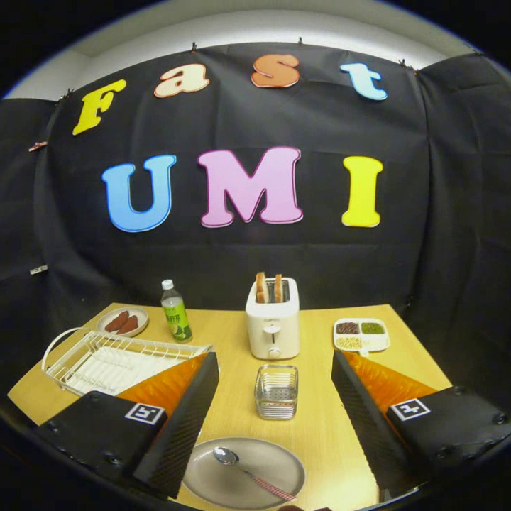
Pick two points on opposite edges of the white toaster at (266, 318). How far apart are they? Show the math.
Real span ~ 11.3 cm
Edges: (247, 318), (298, 318)
Span in the image = 298 - 247 = 51 px
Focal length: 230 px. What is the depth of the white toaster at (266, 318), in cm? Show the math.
Depth = focal length * real span / span in the image = 230 * 11.3 / 51 = 51.0 cm
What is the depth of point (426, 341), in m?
0.862
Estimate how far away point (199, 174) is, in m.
0.713
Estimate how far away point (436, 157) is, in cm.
68.2
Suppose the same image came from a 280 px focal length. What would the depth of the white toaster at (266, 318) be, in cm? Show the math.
Depth = focal length * real span / span in the image = 280 * 11.3 / 51 = 62.0 cm
